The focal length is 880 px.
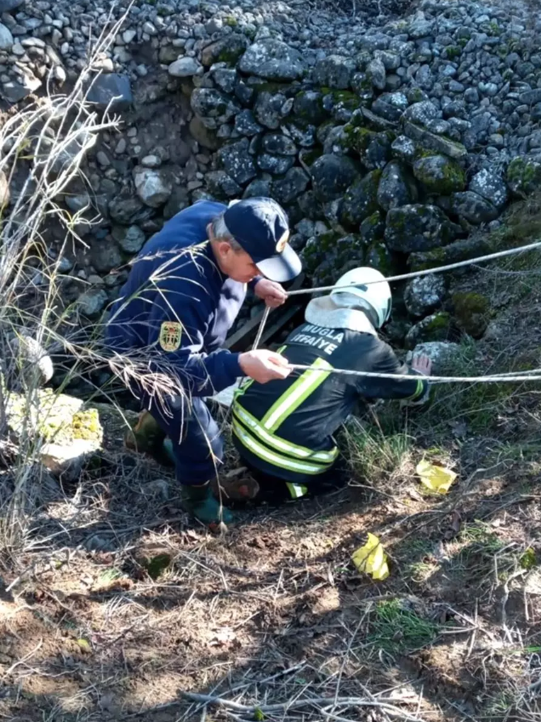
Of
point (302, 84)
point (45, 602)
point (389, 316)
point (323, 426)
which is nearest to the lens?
point (45, 602)

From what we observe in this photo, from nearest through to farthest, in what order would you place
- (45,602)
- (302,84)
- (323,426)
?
(45,602) → (323,426) → (302,84)

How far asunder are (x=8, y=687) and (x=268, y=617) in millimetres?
854

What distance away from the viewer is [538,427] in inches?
139

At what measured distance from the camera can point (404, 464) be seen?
139 inches

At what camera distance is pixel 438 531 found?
3.12 meters

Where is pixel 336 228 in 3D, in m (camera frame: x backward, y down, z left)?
(-5.54, -0.83, -0.41)

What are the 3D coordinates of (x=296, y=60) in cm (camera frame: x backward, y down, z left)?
(-598, -204, -17)

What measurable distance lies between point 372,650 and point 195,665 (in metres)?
0.55

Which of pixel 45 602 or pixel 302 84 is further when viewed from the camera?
pixel 302 84

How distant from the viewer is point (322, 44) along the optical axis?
614 centimetres

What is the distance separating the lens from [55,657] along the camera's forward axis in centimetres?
273

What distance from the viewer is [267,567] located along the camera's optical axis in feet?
10.6

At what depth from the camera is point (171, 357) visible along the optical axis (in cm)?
328

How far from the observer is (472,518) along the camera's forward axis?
10.2 feet

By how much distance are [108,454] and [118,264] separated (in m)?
2.35

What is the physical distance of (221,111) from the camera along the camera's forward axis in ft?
19.7

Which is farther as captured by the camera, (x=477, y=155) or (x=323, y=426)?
(x=477, y=155)

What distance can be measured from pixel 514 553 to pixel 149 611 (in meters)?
1.22

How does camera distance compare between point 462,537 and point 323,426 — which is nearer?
point 462,537

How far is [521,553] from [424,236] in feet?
8.35

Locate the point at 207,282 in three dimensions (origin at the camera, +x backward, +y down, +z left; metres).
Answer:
(-3.47, -0.31, 0.25)

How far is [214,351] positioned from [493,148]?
8.64ft
